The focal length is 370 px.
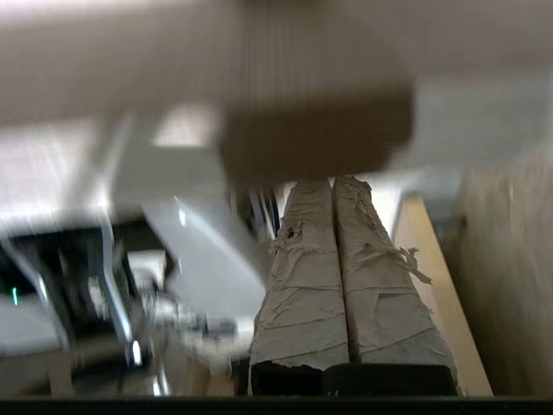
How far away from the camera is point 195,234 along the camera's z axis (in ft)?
1.655

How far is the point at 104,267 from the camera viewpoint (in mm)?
569

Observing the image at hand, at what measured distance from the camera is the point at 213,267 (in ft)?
1.838

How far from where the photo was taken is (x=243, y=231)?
53.1cm

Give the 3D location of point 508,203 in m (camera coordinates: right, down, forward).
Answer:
(0.390, -0.007, 0.590)

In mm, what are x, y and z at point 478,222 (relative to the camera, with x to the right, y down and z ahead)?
(409, 29, 717)

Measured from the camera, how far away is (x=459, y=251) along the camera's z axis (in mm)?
843

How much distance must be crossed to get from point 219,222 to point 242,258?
0.078m

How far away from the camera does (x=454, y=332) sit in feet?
2.051

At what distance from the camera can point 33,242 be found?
0.553m

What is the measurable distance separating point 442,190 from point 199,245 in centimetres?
58.8

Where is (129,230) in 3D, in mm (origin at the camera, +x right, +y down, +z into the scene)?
(-216, 34, 557)

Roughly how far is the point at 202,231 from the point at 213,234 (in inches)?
0.63

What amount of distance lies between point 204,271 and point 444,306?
439mm

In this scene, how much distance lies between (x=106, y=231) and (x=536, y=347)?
68.1 centimetres

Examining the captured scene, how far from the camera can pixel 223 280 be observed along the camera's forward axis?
58.1cm

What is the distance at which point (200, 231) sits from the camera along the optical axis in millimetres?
501

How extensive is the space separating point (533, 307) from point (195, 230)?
52.7cm
